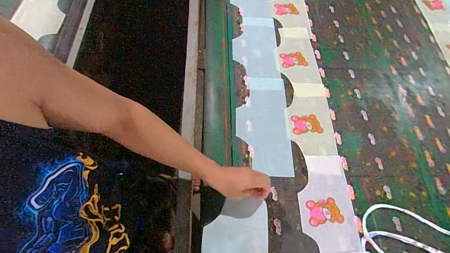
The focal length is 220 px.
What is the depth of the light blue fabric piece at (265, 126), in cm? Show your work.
Opposite edges: (257, 77), (269, 175)
True size ≈ 29.0 cm
Size in the image = √((269 - 257)² + (175 - 77)²) = 99 px
Distance from the camera = focal length · true size / size in the image = 220 · 29.0 / 99 = 64.4 cm
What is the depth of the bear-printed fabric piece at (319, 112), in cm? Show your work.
Opposite edges: (304, 83), (315, 155)
True size ≈ 21.8 cm
Size in the image = √((315 - 304)² + (155 - 83)²) = 73 px
Distance from the camera = focal length · true size / size in the image = 220 · 21.8 / 73 = 65.7 cm
